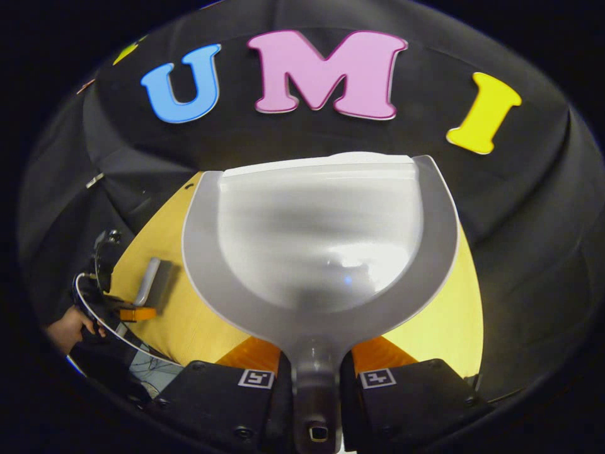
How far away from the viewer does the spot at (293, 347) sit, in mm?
98 mm.
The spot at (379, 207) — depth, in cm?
Its depth is about 15.4 cm.
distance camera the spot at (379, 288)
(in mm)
136 mm.
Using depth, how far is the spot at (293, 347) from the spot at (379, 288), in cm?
It's about 7.9 cm.
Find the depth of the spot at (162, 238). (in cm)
Maybe 38.0 cm.
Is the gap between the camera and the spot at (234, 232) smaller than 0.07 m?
No.
